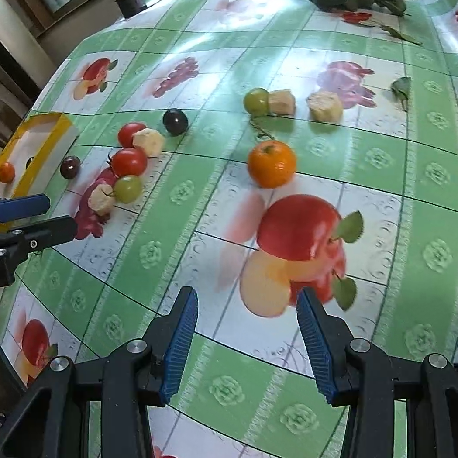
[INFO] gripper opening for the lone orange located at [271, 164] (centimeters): 3.6
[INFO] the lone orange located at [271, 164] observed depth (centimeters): 18.1
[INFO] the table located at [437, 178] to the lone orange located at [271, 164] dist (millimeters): 135
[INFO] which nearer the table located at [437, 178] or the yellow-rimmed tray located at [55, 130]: table
